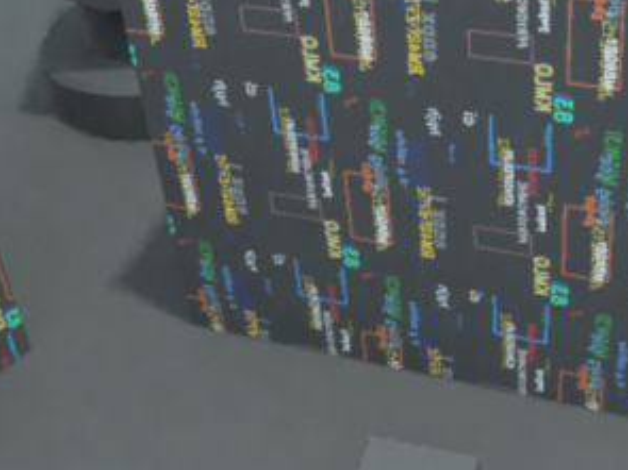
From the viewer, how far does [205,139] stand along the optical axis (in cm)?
45.4

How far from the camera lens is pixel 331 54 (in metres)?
0.405

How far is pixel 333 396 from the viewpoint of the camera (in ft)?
1.601

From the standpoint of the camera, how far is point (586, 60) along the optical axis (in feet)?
1.207

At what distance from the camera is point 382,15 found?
1.268ft

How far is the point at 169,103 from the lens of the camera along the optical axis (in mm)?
449

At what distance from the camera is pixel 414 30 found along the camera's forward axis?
0.386 m

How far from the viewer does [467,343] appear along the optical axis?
18.51 inches

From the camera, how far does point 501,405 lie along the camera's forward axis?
47.5 centimetres
